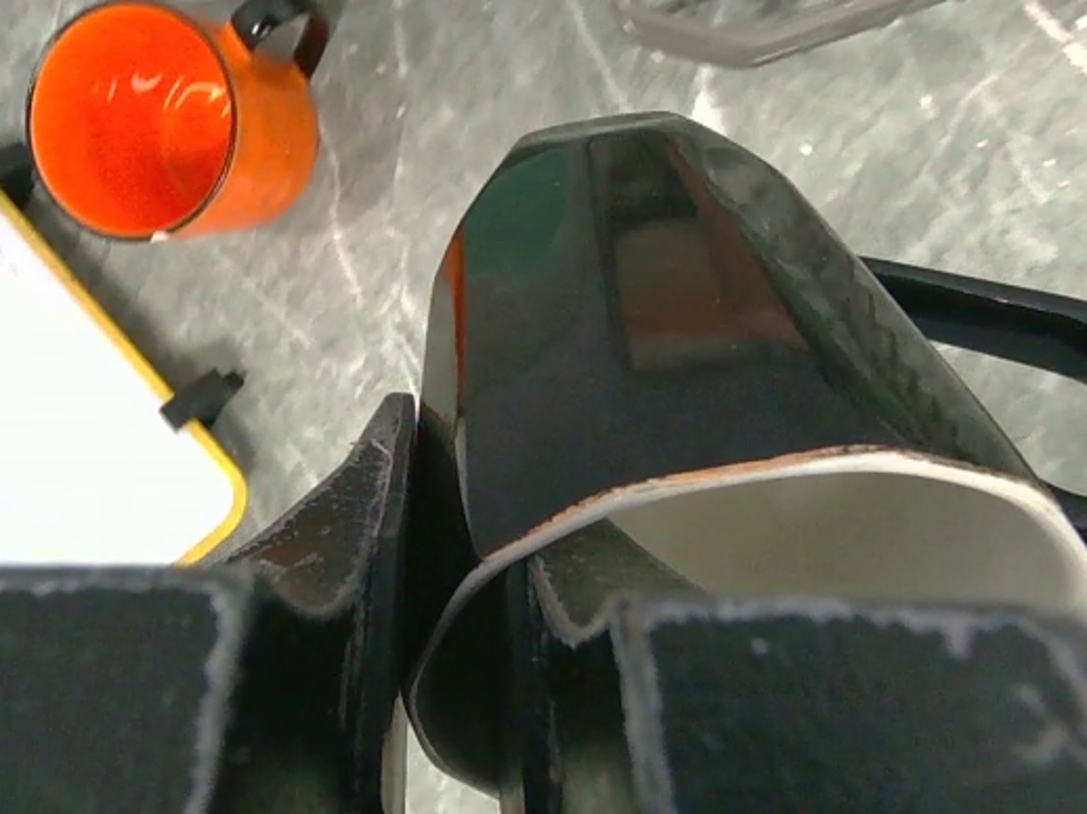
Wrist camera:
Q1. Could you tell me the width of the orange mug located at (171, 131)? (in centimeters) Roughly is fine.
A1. around 11 centimeters

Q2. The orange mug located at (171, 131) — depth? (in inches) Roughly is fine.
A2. around 15 inches

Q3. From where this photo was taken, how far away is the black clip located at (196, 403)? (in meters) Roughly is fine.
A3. around 0.37 meters

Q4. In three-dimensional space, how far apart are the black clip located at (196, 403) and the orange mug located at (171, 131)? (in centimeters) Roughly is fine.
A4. around 13 centimeters

